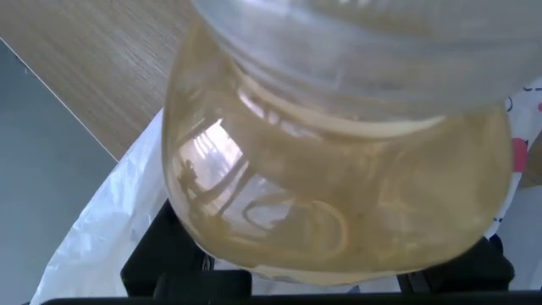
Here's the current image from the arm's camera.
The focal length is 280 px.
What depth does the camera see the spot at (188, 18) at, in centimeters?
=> About 23 centimeters
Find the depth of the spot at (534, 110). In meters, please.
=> About 0.17 meters
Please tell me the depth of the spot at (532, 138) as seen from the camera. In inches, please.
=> About 7 inches
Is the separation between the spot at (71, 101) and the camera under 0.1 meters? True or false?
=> False
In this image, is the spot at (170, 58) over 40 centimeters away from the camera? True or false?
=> False
